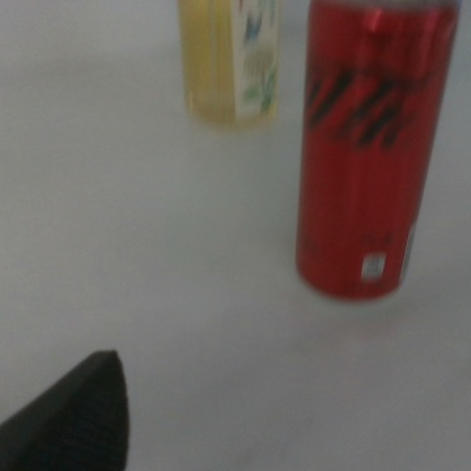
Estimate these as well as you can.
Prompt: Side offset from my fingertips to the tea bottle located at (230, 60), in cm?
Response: For the tea bottle located at (230, 60): 4.2 cm to the left.

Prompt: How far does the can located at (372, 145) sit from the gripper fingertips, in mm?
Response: approx 127 mm

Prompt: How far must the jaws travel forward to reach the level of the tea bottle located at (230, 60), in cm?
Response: About 33.5 cm along the axis.

